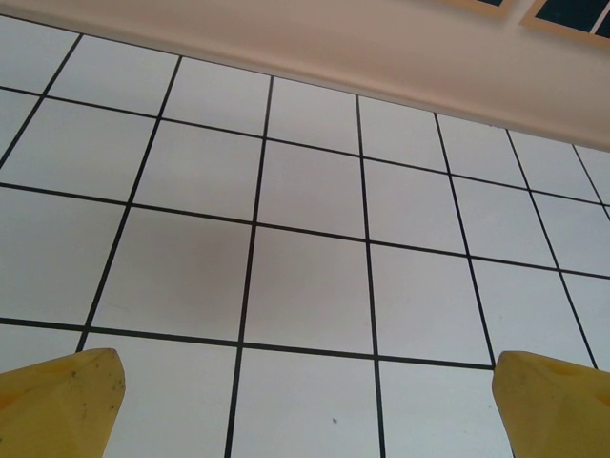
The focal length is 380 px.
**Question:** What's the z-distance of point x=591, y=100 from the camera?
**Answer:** About 47.6 cm.

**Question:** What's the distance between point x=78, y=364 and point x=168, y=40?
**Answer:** About 42.6 cm.

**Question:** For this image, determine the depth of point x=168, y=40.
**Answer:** About 41.7 cm.

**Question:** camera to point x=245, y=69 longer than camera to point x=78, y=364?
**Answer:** Yes.

